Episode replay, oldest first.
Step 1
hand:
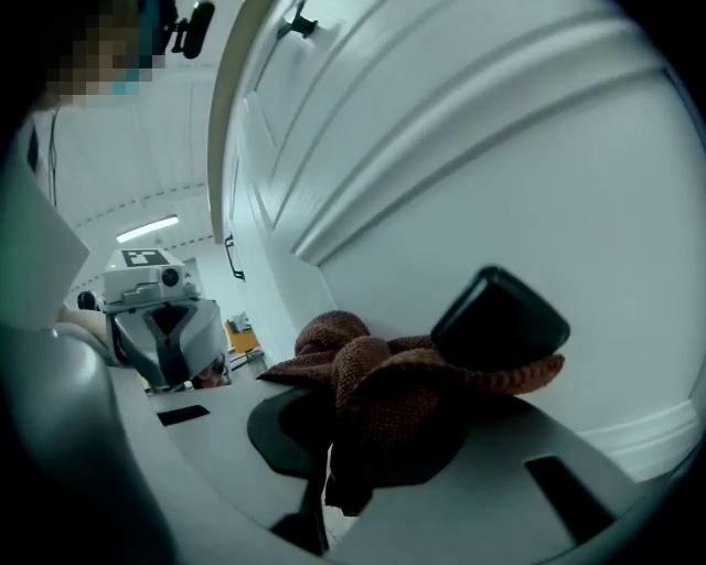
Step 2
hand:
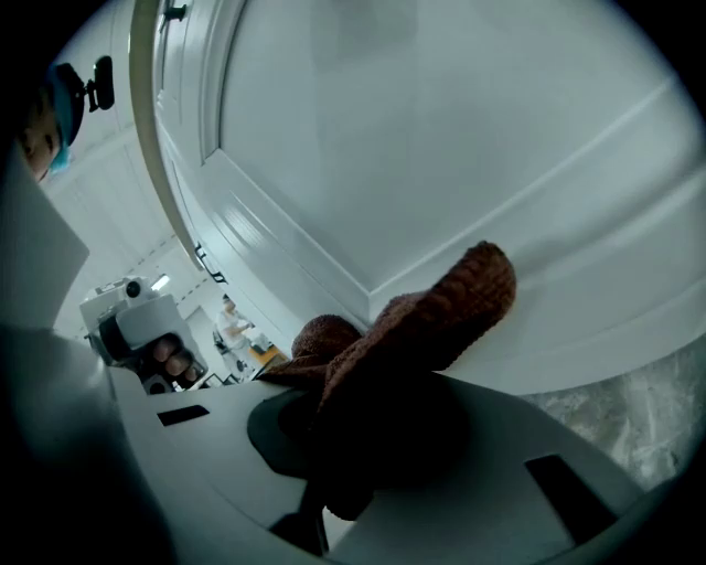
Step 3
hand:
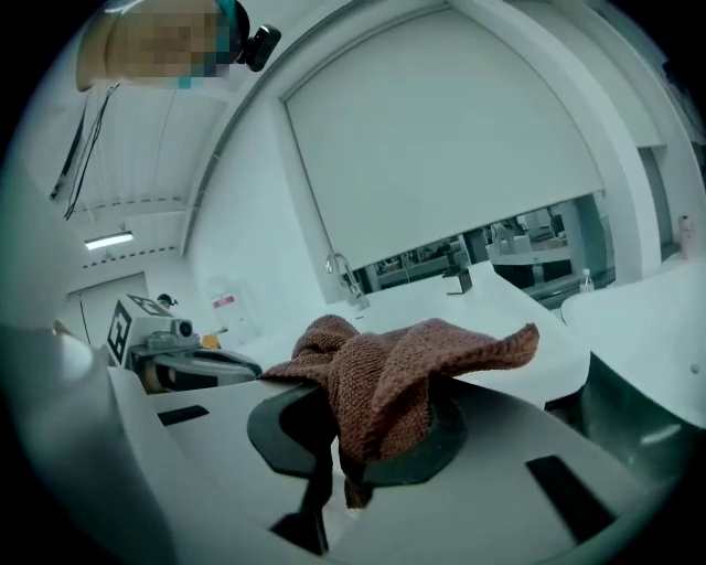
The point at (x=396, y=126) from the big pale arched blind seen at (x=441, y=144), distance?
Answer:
approx. 0.251 meters
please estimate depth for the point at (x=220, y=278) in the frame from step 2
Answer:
approx. 0.318 meters
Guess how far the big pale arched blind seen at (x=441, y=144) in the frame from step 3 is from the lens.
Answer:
approx. 0.585 meters
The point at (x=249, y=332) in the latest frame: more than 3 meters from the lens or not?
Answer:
no
